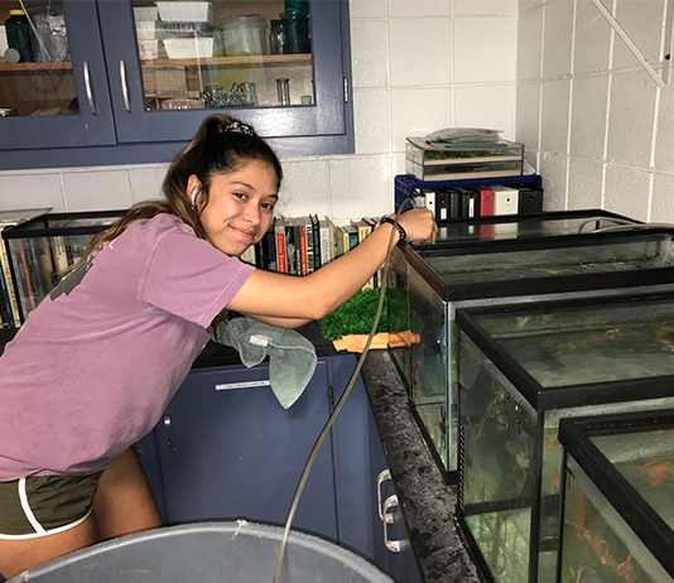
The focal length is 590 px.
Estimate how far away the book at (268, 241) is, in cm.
190.7
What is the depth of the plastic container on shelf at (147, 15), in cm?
160.9
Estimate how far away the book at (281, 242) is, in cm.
191.4
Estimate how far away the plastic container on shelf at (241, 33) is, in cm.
168.3
